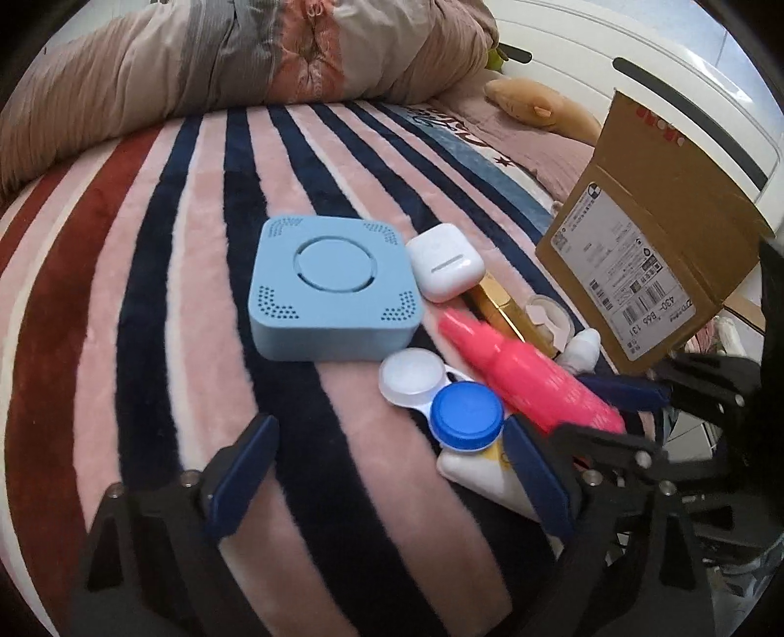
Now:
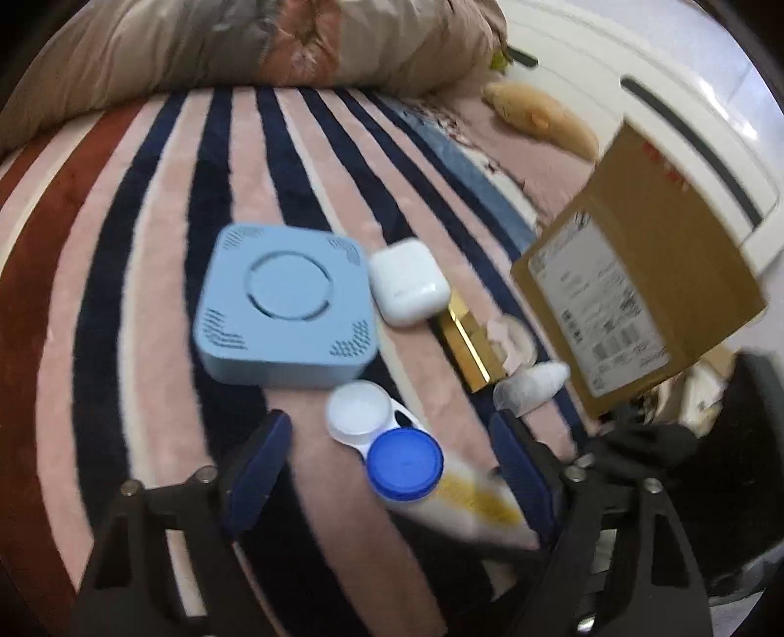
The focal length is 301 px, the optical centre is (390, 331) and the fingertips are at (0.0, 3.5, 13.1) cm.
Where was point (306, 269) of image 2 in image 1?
[349, 250]
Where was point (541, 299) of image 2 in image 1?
[569, 273]
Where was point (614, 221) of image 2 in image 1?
[623, 188]
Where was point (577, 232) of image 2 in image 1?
[592, 203]
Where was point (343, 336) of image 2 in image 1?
[392, 305]
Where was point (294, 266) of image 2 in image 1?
[337, 247]
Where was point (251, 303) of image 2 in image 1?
[301, 279]
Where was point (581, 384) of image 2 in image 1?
[617, 349]
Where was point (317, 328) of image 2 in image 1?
[366, 297]
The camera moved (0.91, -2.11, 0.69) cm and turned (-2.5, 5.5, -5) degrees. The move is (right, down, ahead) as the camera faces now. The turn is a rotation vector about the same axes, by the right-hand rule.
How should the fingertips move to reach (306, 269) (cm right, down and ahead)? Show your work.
In image 1: (349, 250)
Lens distortion: small
Without the rotation = (349, 250) rotated by (2.5, -5.5, 5) degrees = (326, 230)
Disparity in y = 230 − 269 = -39 px
Pixels from centre = 230 − 331 = -101 px
Depth = (focal length × move down − pixels from centre × move ahead) / disparity = (301 × (-2.11) − (-101) × 0.69) / (-39) = (-635.11 − (-69.69)) / (-39) = -565.42 / (-39) = 14.5 cm
Right of the camera ≈ -4.2 cm
Down from the camera ≈ -3.1 cm
Offset = (right, down, depth) − fingertips = (-4.2, -3.1, 14.5) − (0.0, 3.5, 13.1) = (-4.2, -6.6, 1.4) cm
Would the fingertips close on that exact spot? no
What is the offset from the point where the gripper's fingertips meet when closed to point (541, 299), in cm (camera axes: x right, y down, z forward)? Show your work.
In image 1: (569, 273)
Lens distortion: too large to triangulate
Depth ≈ 23.2 cm
Right of the camera ≈ 12.8 cm
Down from the camera ≈ -2.7 cm
Offset = (right, down, depth) − fingertips = (12.8, -2.7, 23.2) − (0.0, 3.5, 13.1) = (12.8, -6.2, 10.1) cm
Would the fingertips close on that exact spot? no
